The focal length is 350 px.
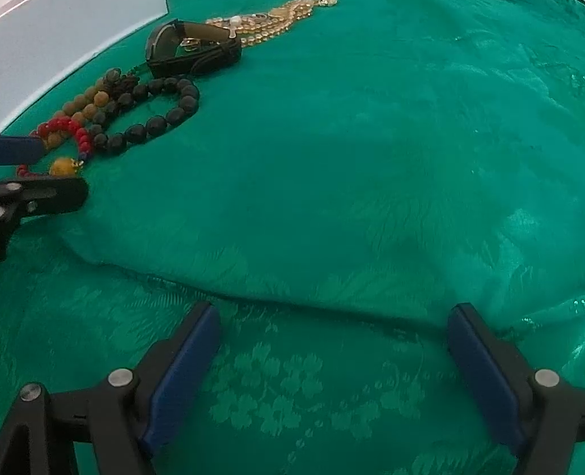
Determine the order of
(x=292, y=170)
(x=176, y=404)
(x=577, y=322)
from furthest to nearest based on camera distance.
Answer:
(x=292, y=170), (x=577, y=322), (x=176, y=404)

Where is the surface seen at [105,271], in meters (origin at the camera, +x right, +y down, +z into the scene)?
(-0.082, 0.016, 0.138)

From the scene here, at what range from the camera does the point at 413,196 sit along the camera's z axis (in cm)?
14.9

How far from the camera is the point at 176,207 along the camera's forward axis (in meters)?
0.16

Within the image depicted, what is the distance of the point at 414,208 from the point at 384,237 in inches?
0.83

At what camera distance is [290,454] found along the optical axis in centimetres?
9.4

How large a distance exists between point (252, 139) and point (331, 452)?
5.95 inches

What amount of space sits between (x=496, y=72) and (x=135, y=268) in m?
0.27

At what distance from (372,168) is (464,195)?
0.04 metres

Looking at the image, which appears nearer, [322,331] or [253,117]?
[322,331]

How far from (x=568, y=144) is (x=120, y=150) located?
0.28m

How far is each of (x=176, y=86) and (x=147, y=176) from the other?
87mm

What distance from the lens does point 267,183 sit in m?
0.16

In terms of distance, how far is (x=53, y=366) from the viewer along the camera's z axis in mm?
112

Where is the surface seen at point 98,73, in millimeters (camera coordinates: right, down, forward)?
(-188, -148, 269)

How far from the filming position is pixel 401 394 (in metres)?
0.10

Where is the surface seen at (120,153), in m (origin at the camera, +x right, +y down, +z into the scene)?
(-0.104, -0.048, 0.188)

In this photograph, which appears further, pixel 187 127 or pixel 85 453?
pixel 187 127

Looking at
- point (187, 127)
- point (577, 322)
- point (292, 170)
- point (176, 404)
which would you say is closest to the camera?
point (176, 404)

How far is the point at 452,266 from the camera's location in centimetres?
12.6

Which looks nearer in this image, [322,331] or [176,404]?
[176,404]

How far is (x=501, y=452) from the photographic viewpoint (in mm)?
83

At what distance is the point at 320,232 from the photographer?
0.14 metres
